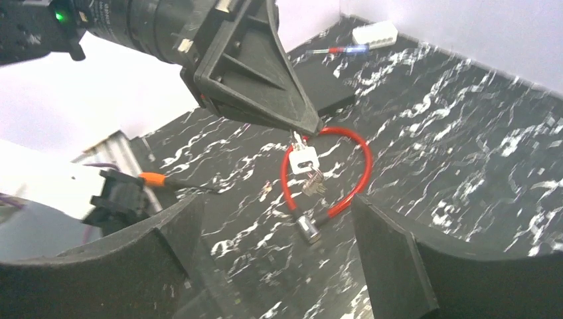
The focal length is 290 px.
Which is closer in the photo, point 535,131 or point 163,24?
point 163,24

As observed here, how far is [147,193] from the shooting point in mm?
593

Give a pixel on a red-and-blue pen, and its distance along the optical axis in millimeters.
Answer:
(342, 50), 754 millimeters

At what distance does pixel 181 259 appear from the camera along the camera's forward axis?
0.373ft

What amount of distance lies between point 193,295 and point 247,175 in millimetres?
232

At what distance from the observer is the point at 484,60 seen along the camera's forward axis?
0.644 meters

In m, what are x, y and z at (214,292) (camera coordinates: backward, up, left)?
(-0.446, -0.202, 0.105)

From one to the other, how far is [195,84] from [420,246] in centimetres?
16.3

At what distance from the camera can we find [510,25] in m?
0.570

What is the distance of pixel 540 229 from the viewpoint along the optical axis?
418mm

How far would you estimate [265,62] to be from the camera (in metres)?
0.202

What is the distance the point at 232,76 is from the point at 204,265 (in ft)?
1.219

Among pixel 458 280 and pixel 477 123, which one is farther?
pixel 477 123

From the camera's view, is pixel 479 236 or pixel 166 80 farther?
pixel 166 80

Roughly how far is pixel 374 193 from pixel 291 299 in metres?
0.223

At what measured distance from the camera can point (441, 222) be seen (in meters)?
0.449

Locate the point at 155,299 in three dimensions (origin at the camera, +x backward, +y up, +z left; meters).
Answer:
(-0.091, -0.043, 0.040)

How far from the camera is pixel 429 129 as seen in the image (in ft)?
1.849
